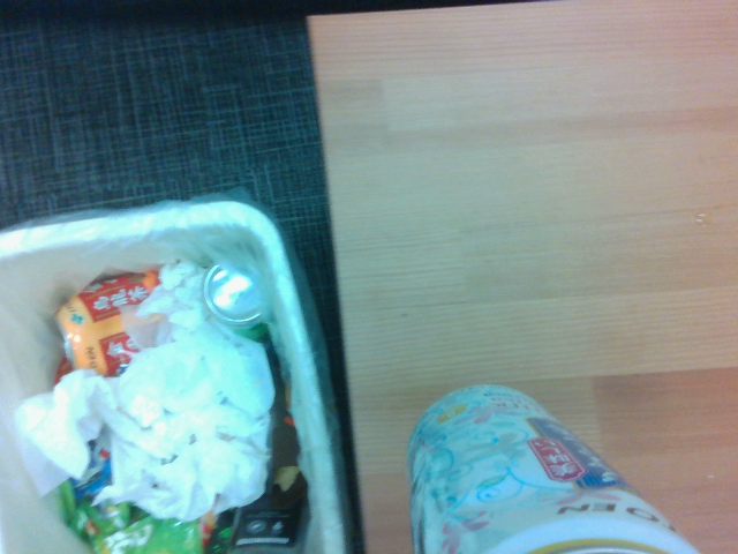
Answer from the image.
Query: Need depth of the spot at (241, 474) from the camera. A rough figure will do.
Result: The distance from the camera to the spot at (241, 474) comes out to 0.54 m.
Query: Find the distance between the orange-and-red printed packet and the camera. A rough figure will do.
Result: As far as I can tell, the orange-and-red printed packet is 0.56 m from the camera.
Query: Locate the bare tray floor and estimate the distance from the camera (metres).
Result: I can't spot any bare tray floor.
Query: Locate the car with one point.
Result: This photo doesn't show any car.
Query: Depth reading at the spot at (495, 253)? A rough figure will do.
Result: The camera depth at the spot at (495, 253) is 0.39 m.
